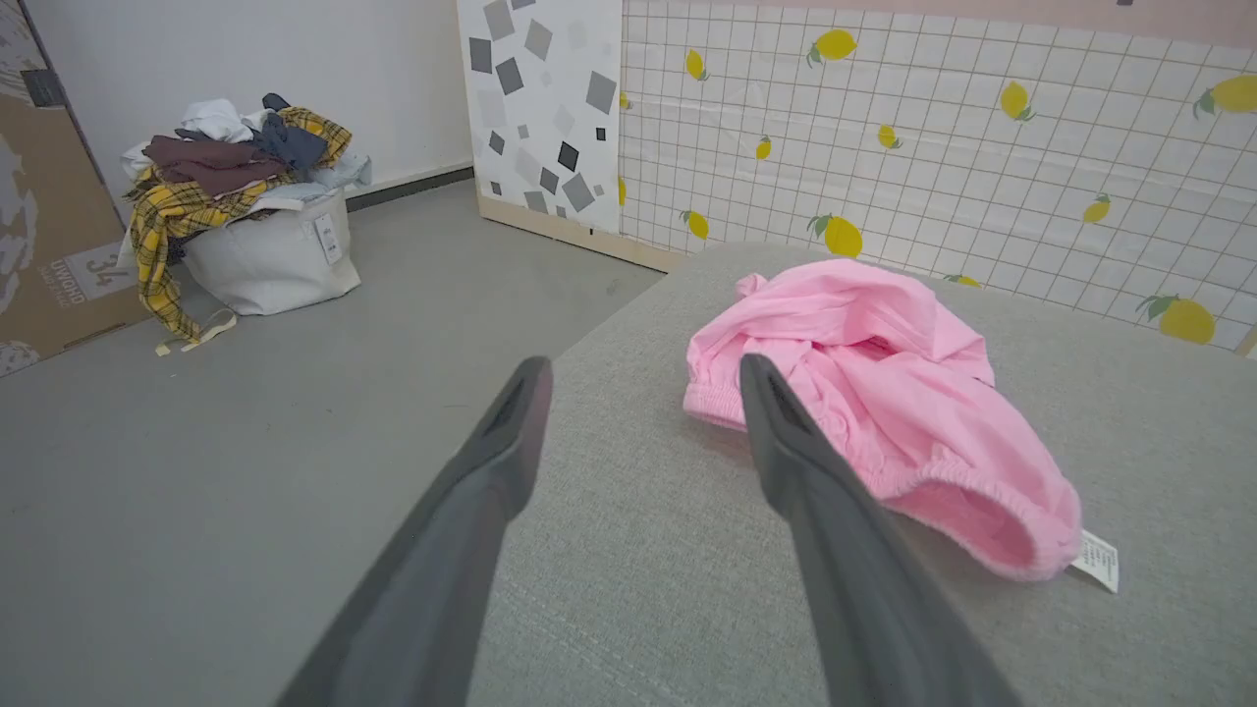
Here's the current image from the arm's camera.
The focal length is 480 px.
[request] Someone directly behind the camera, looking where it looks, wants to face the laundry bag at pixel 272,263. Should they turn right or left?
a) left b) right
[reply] a
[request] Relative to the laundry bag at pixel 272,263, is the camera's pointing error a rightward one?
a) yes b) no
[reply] a
